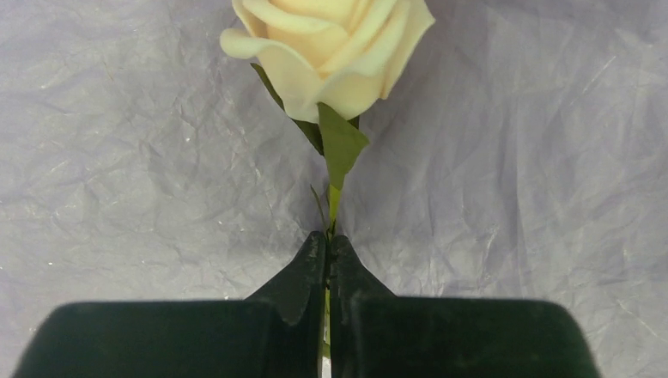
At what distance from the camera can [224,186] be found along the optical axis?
131 millimetres

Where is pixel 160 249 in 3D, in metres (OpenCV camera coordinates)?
(-0.066, 0.023, 0.138)

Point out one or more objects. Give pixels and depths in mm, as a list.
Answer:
- thin green stem (334, 194): 131 mm
- cream artificial rose (328, 48): 99 mm

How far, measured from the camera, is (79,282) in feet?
0.453

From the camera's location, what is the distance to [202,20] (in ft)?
0.351

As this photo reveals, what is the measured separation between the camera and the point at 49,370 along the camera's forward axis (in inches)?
1.17

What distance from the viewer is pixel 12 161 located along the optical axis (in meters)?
0.116

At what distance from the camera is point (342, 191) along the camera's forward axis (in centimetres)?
13.2

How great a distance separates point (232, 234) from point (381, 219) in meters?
0.057

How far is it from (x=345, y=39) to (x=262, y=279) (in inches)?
3.88

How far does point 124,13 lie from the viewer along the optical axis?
104 millimetres

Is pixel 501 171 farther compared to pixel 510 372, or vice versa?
pixel 501 171

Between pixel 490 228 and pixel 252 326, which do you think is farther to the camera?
pixel 490 228

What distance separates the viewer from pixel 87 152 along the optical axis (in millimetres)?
119

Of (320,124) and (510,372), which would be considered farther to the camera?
(320,124)

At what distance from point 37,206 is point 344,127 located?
0.353 ft

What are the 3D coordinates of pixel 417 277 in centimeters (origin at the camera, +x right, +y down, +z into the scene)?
(3.1, 3.2, 13.5)

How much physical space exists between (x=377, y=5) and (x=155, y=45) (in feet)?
0.214
